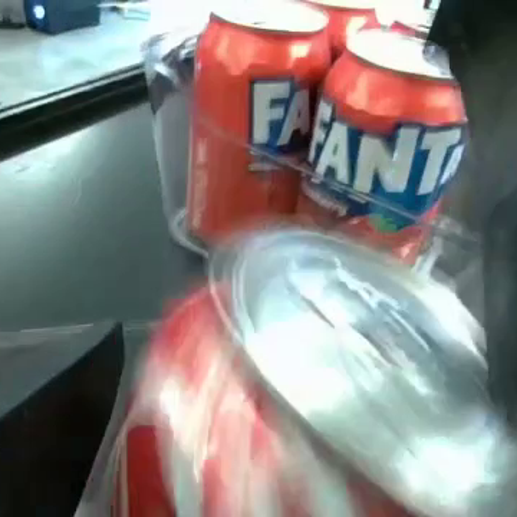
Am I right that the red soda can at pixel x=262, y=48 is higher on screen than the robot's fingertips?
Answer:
yes
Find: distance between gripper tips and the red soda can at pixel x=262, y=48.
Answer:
approx. 14.3 cm
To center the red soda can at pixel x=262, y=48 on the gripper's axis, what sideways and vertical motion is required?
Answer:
0.1 cm to the right; 7.4 cm up
